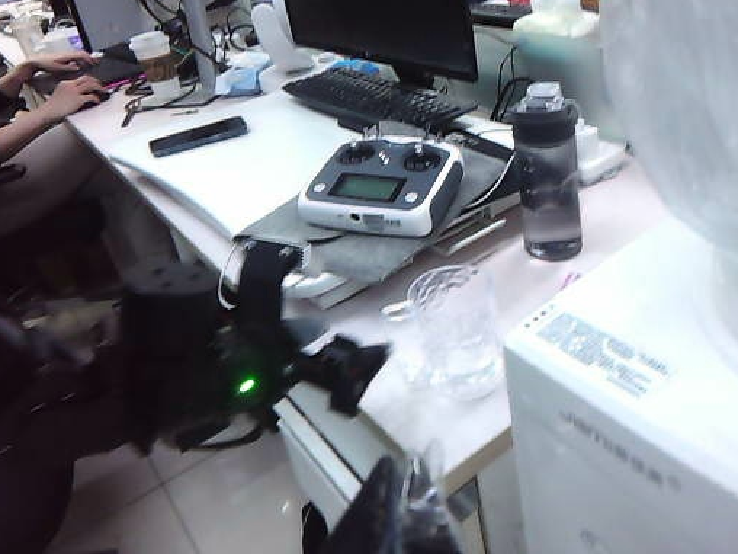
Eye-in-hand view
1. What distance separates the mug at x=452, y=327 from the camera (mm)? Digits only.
679
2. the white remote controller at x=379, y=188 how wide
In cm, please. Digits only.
16.8
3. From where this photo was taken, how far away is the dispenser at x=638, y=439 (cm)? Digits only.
28.7
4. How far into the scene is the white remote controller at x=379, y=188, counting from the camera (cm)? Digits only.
75.6
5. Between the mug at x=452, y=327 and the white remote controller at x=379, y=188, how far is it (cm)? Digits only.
18.5
